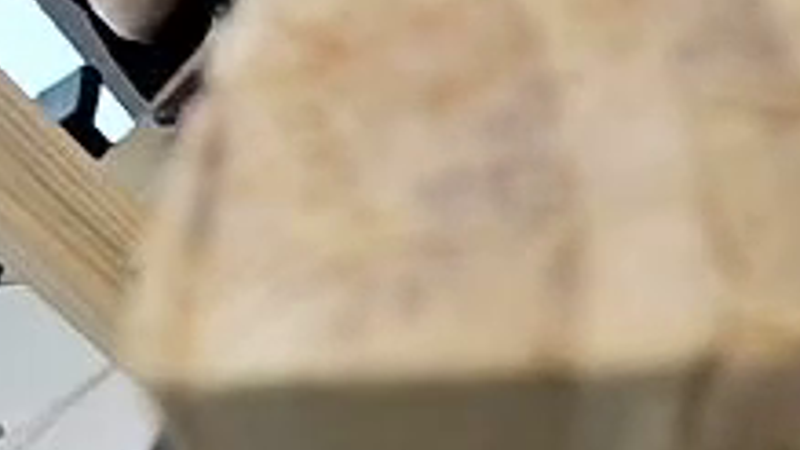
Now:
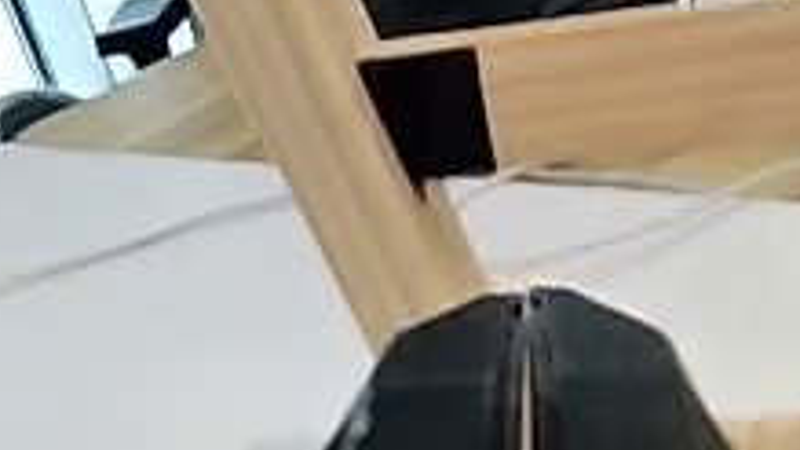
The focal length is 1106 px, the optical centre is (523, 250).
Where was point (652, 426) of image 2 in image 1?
on the gripper
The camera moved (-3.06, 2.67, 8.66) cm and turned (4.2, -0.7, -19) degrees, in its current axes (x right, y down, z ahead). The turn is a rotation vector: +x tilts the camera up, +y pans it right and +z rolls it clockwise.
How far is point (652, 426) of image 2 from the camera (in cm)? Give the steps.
Same point in image 1: it moves with the camera, so can't triangulate
Estimated depth ≈ 7.5 cm
